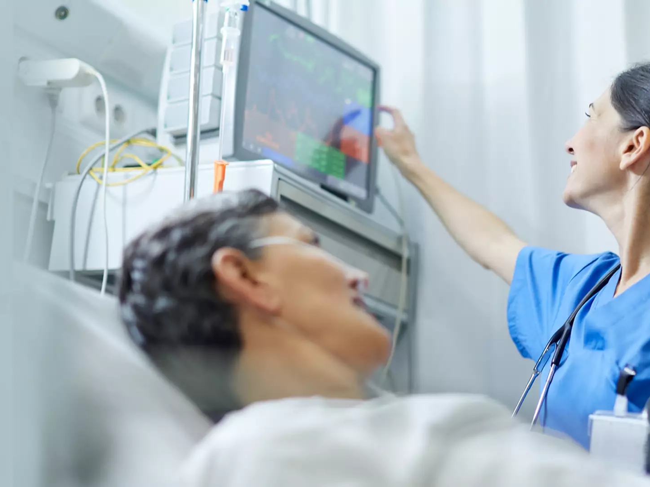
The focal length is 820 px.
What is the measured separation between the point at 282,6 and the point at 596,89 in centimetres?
65

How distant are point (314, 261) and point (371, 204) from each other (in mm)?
911

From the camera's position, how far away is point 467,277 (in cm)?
152

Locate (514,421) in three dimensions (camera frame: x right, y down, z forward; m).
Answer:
(0.14, 0.14, 0.62)

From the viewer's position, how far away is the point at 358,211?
4.29ft

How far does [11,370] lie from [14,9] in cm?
27

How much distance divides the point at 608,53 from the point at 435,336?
2.40 feet

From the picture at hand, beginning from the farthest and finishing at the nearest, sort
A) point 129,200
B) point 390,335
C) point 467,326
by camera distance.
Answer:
point 467,326 → point 129,200 → point 390,335

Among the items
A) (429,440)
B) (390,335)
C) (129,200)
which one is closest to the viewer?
(429,440)

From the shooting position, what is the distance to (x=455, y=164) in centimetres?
167

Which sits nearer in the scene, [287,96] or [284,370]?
[284,370]

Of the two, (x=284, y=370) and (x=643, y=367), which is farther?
(x=643, y=367)

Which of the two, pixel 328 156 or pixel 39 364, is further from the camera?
pixel 328 156

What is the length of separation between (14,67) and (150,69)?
1047 mm

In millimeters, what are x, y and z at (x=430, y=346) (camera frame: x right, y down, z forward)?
(160, 156, 1225)

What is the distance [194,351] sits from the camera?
0.61m

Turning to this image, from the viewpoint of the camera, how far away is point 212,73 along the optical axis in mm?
1449

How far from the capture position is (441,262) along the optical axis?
1.50m

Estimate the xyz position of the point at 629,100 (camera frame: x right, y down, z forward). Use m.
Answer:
(0.46, -0.22, 1.20)

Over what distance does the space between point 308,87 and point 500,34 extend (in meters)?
0.47

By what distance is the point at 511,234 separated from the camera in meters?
1.44

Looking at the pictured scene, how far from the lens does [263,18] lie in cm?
145

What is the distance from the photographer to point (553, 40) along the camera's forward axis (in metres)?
1.68
